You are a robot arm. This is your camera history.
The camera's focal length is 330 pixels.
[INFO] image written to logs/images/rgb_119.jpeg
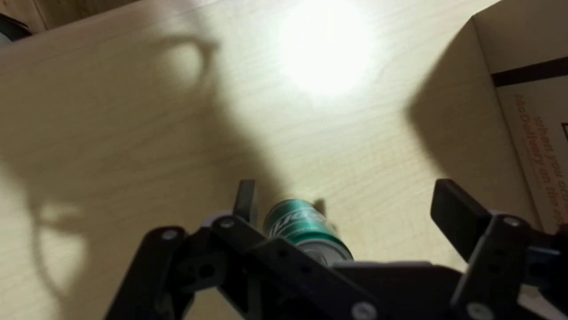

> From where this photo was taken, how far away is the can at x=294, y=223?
About 228 mm.
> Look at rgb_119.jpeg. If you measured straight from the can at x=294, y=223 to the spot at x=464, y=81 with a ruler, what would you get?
Best guess: 207 mm.
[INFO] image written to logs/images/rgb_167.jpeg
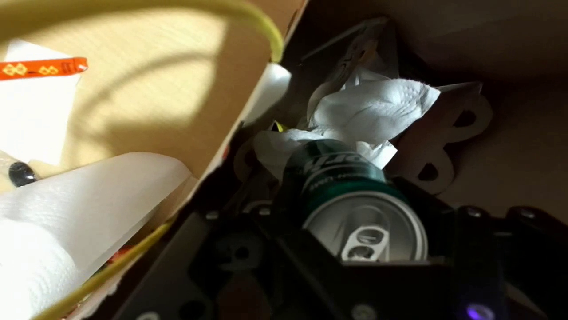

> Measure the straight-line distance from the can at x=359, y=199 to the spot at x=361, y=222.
roughly 10 mm
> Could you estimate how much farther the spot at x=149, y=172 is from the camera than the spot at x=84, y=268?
Depth difference is 148 mm.
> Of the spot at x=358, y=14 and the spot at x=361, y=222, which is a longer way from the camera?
I think the spot at x=358, y=14.
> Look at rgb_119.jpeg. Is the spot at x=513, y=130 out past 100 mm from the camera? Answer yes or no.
yes
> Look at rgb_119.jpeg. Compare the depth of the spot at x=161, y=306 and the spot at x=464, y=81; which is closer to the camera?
The spot at x=161, y=306 is nearer.
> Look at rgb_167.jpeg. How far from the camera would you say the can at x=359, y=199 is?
The camera is 128 mm from the can at x=359, y=199.
